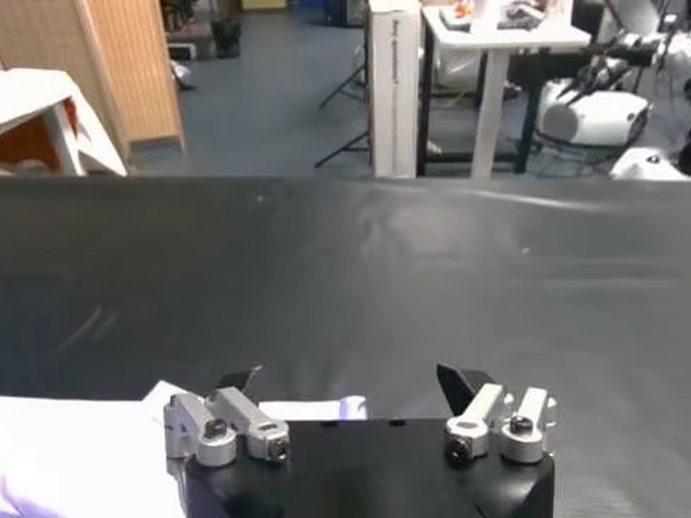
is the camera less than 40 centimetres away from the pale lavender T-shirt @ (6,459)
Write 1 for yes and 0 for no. 1
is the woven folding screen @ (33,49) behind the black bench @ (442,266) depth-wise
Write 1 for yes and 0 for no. 1
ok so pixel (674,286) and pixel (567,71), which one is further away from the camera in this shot pixel (567,71)
